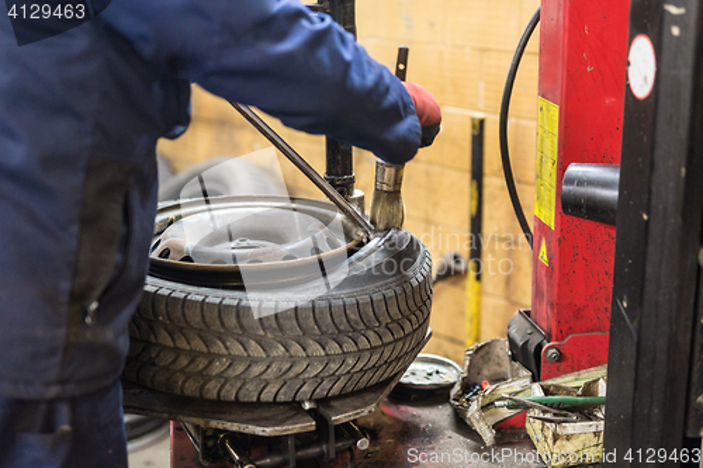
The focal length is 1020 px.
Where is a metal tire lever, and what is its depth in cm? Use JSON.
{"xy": [305, 169], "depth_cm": 205.9}
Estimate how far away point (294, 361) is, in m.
1.823
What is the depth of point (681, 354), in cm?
153.5
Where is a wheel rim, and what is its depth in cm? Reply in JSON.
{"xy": [249, 239], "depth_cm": 223.4}
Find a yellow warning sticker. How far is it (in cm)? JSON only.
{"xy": [547, 162], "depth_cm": 212.6}
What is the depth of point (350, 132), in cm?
171.9
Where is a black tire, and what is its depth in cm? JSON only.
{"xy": [288, 338], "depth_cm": 182.0}
